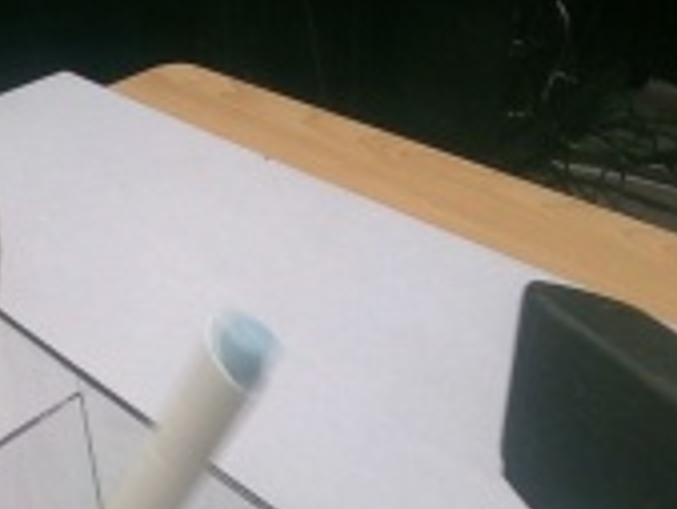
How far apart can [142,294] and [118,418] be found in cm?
20.2

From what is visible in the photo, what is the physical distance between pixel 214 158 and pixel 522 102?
4.686 ft

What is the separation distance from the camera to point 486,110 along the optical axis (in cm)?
167.4

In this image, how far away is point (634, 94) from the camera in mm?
2273

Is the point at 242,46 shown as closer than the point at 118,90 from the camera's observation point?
No

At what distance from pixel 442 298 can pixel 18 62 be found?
858 millimetres

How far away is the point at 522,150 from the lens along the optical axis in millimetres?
1893

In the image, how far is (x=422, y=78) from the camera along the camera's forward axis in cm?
165.7

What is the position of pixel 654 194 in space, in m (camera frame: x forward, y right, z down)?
(1.880, 0.596, -0.115)

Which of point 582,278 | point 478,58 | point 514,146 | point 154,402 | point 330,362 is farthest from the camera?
point 514,146

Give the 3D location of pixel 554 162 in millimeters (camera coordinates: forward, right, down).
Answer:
(1981, 435, -191)

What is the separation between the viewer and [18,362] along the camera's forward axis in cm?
19.9

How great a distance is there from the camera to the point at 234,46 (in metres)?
1.483

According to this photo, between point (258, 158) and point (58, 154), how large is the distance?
0.117 meters

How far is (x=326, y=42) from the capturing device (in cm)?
163.7

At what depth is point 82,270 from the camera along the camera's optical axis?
395 mm

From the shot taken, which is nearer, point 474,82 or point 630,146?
point 474,82
